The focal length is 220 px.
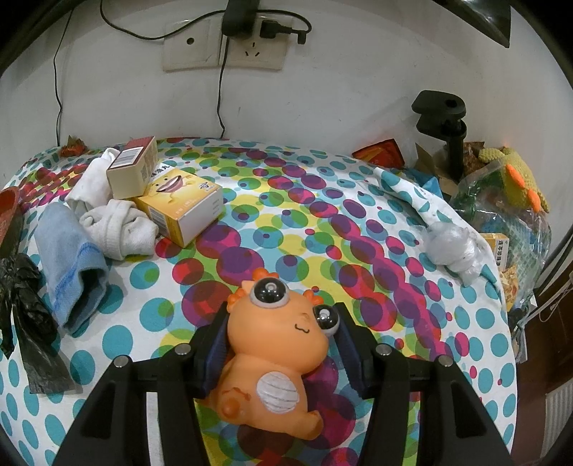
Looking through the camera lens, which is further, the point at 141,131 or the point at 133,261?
the point at 141,131

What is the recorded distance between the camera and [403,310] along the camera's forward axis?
14.7 cm

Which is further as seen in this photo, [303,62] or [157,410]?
[303,62]

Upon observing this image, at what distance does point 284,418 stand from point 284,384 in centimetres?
1.4

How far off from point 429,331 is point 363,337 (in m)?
0.103

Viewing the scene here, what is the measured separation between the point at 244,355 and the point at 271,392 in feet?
0.067

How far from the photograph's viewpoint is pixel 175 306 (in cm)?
12.7

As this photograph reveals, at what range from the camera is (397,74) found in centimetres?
21.3

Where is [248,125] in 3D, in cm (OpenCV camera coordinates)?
(-5.0, -17.9, 28.7)

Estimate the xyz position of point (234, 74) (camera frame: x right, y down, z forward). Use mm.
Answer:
(-65, -234, 225)

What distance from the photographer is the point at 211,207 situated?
0.166 meters

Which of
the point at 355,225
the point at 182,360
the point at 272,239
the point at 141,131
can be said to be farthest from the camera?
the point at 141,131

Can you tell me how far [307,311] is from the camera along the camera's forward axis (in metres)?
0.093

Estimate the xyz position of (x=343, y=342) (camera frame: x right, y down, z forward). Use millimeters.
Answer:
(27, 42, 89)

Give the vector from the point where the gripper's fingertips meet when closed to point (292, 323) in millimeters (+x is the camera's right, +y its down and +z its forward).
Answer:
(3, -5, -43)

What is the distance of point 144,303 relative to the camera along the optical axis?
0.123 meters

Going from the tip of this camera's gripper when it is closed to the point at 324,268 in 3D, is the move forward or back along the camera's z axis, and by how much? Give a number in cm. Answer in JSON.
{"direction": "forward", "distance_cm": 3.6}

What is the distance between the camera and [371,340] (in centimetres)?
8.0

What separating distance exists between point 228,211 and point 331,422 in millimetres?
181

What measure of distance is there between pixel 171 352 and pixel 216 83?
1.039ft

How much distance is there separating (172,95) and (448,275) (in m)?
0.422

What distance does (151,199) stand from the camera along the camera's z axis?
146 mm

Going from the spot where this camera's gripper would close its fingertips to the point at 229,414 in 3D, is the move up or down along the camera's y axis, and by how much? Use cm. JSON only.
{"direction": "down", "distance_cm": 2.1}

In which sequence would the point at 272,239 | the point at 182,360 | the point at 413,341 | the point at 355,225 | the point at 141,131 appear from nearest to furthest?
the point at 182,360 → the point at 413,341 → the point at 272,239 → the point at 355,225 → the point at 141,131

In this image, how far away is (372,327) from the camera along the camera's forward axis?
0.136m

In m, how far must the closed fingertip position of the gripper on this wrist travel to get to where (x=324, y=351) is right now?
0.045
